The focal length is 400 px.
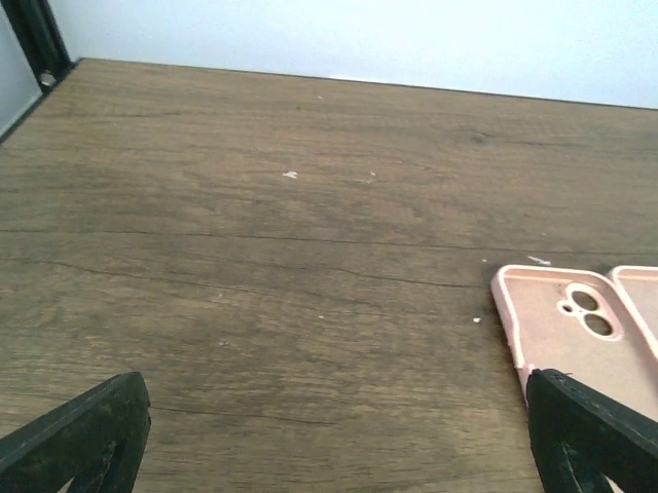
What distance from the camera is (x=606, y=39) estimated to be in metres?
0.428

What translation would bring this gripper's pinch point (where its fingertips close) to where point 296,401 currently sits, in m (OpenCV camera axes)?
(-0.018, 0.036, 0.094)

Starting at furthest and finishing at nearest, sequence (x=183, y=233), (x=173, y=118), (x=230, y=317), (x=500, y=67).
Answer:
1. (x=500, y=67)
2. (x=173, y=118)
3. (x=183, y=233)
4. (x=230, y=317)

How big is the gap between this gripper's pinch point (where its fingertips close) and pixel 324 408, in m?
0.101

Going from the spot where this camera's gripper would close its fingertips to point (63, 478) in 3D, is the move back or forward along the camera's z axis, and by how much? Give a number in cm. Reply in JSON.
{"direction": "back", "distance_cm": 2.9}

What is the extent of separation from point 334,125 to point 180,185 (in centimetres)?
14.7

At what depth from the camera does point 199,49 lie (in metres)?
0.431

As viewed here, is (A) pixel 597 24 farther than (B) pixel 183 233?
Yes

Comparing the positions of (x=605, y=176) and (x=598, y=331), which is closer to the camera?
(x=598, y=331)

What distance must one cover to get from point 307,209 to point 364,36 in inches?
9.83

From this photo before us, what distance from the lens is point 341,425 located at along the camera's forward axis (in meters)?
0.183

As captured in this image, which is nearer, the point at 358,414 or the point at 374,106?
the point at 358,414

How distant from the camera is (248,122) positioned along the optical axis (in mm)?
347

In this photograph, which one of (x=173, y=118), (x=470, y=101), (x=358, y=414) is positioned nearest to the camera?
(x=358, y=414)

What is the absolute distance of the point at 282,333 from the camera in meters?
0.212

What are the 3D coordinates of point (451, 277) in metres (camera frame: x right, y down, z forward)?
(0.073, 0.017, 0.249)

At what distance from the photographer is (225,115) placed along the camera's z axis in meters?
0.351

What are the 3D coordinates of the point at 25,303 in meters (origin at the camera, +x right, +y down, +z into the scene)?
(-0.162, 0.028, 0.209)

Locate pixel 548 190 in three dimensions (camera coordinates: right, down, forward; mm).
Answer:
(173, -48, 322)

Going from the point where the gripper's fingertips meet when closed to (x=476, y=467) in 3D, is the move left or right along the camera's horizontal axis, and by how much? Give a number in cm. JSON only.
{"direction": "right", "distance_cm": 6.3}

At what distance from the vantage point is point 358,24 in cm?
41.4

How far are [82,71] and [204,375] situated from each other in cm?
34.6

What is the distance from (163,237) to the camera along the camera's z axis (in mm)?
249

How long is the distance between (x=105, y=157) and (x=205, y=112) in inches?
3.71

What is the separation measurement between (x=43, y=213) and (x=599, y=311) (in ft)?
1.149

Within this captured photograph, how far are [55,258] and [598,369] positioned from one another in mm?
308

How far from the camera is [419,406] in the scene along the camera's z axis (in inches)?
7.59
